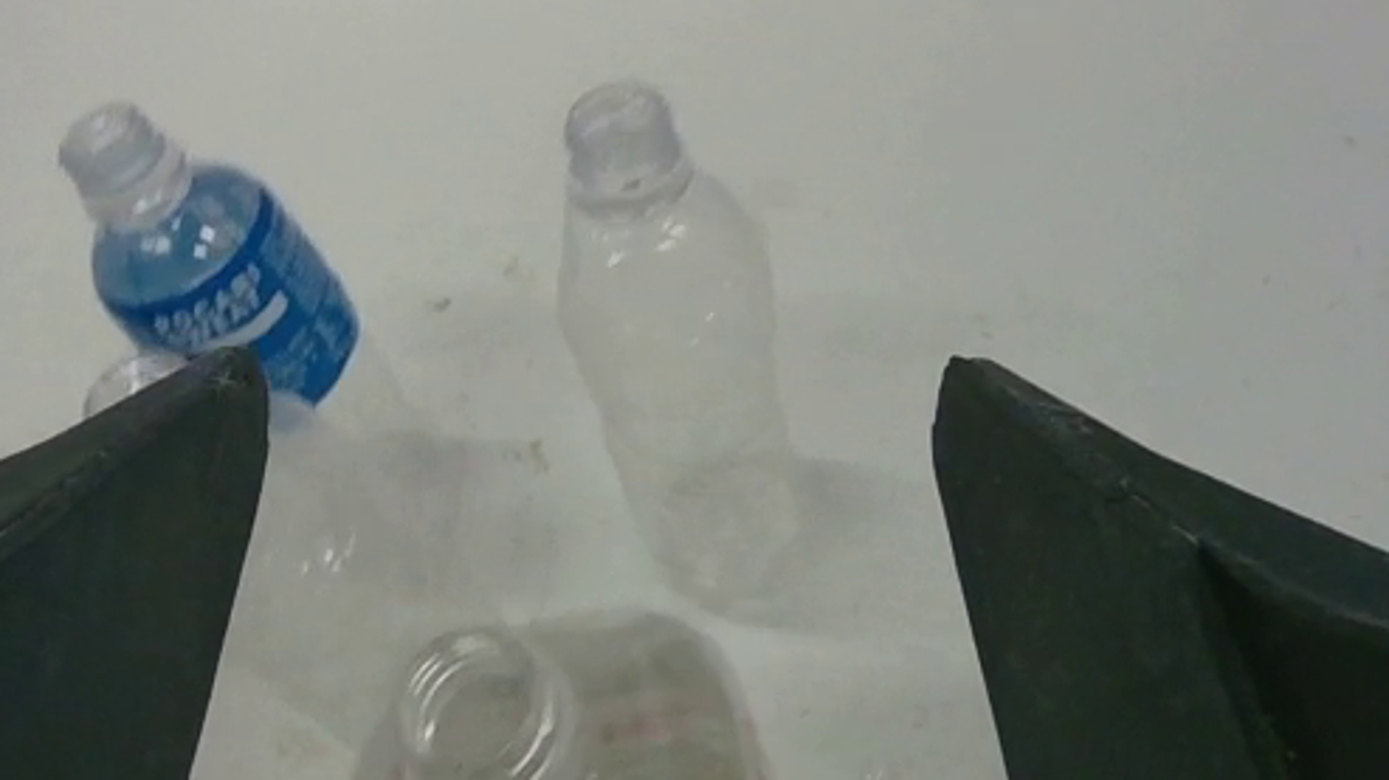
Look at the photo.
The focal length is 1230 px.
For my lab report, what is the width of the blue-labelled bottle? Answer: 60 millimetres.
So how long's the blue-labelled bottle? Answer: 103 millimetres.
